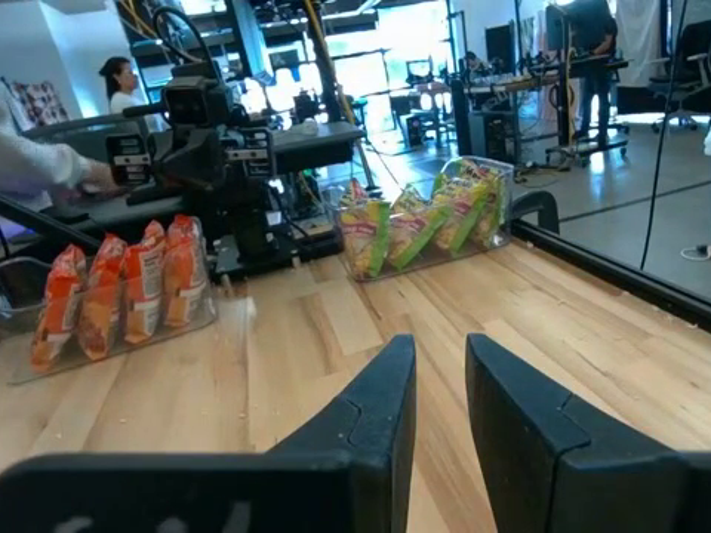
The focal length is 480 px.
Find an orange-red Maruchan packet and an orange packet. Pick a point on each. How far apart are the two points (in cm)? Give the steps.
Orange-red Maruchan packet: at (68, 268), depth ≈ 54.9 cm
Orange packet: at (98, 324), depth ≈ 54.2 cm
Offset across the image ≈ 7.5 cm
Depth offset = 54.9 - 54.2 = 0.7 cm
Distance = sqrt(offset across the image^2 + depth offset^2) = sqrt(7.5^2 + 0.7^2) = 7.5 cm
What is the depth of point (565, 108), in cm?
447.9
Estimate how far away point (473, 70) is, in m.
4.512
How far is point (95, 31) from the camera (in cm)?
428.1
